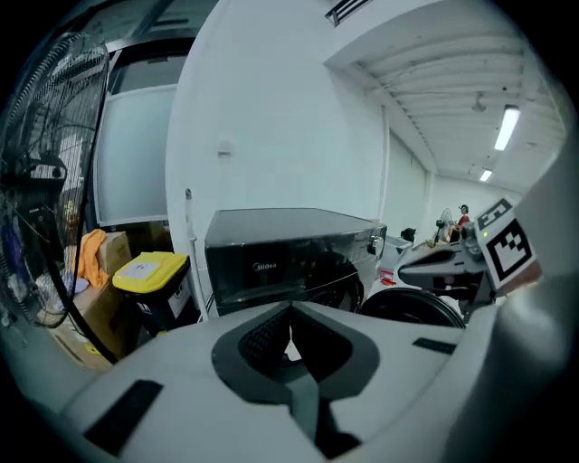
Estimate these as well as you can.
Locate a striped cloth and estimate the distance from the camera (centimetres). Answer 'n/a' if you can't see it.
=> n/a
Point to any machine. Answer 'n/a' if you can't see it.
=> (281, 263)
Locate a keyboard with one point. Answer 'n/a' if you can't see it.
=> n/a
